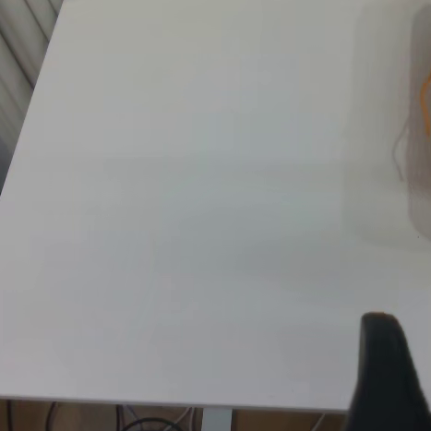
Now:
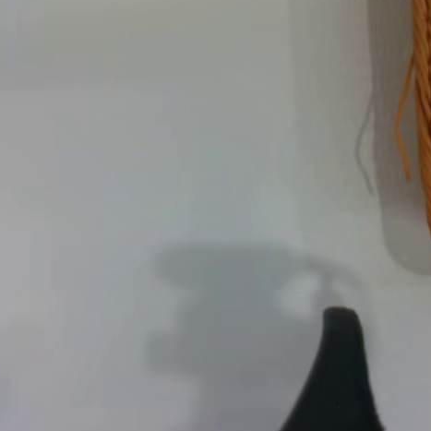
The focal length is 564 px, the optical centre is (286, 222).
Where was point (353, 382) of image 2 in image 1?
on the gripper
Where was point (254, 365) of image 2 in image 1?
[289, 292]
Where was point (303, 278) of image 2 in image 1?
[339, 232]
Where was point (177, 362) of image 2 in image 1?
[227, 279]
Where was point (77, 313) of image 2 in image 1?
[157, 231]
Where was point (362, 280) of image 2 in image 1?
[388, 240]
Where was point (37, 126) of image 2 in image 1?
[159, 107]
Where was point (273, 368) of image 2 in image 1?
[305, 296]
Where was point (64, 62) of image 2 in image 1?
[188, 72]
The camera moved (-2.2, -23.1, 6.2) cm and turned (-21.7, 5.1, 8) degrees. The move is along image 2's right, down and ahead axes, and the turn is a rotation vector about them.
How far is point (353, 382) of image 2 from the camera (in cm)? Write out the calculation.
In image 1: it moves with the camera, so can't triangulate
Depth by eye: about 9.5 cm
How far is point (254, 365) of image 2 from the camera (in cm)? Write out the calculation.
In image 1: (289, 292)
Lens distortion: small
With the camera's turn undone = (289, 292) rotated by (21.7, -5.1, -8) degrees = (232, 78)
Parallax in y = 78 - 365 = -287 px
Pixels from centre = 78 - 222 = -144 px
Depth = (focal length * move down - pixels from centre * move ahead) / parallax = (564 * (-23.1) - (-144) * 6.2) / (-287) = (-13028.4 - (-892.8)) / (-287) = -12135.6 / (-287) = 42.3 cm
